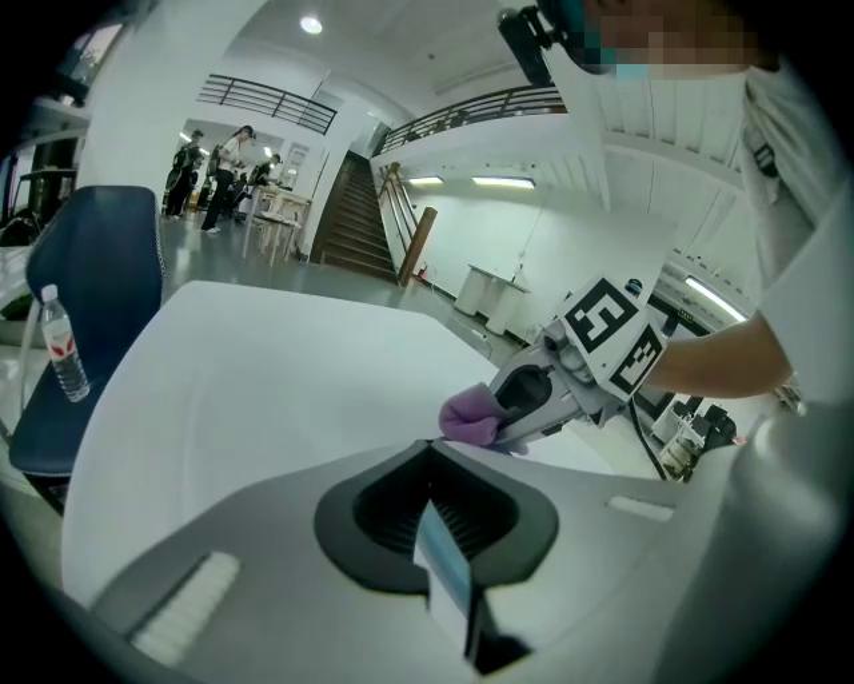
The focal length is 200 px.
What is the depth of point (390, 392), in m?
0.25
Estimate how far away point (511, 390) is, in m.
0.23
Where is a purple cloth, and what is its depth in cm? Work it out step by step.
Pixel: (470, 417)
Edges: (454, 396), (490, 444)
Span in pixels = sqrt((490 - 454)^2 + (444 - 396)^2) = 60 px
True span ≈ 5.9 cm
Depth = focal length * true span / span in pixels = 200 * 5.9 / 60 = 19.7 cm
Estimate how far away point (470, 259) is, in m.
3.49
